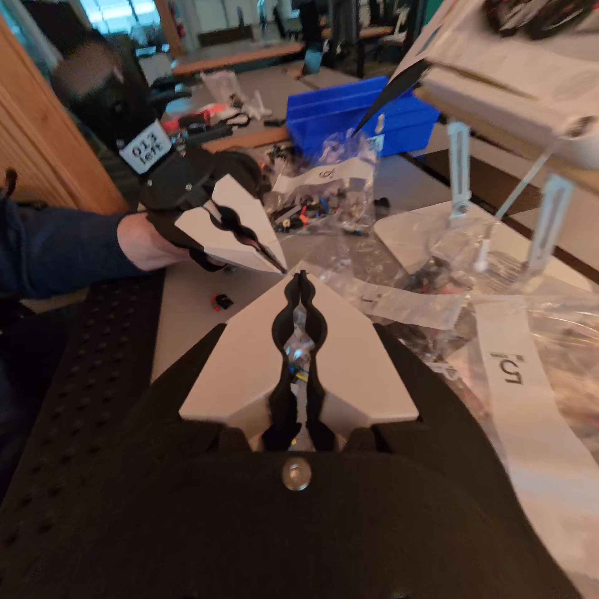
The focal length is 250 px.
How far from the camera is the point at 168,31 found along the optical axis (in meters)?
3.428

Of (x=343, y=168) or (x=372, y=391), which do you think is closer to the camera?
(x=372, y=391)

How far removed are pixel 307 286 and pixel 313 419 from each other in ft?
0.499

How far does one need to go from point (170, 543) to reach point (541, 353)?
0.279 meters

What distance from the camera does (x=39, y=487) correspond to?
0.197m

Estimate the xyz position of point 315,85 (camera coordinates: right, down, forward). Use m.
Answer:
(0.064, -0.830, 0.976)

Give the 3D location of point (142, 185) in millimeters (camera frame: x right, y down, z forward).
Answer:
(-140, -102, 225)

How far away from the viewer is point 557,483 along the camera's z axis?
0.144 meters

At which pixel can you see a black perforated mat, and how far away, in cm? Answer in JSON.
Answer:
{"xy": [97, 340], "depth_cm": 28.7}

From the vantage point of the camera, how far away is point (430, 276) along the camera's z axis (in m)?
0.289

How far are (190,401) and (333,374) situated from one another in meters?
0.040

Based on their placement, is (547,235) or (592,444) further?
(547,235)

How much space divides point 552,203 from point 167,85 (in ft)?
6.999

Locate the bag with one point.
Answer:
[340,285]

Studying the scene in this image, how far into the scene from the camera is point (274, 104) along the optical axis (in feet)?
2.845

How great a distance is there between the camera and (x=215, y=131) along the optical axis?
2.150 ft

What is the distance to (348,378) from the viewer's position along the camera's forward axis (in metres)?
0.074

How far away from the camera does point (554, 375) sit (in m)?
0.198

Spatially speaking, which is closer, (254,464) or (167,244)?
(254,464)
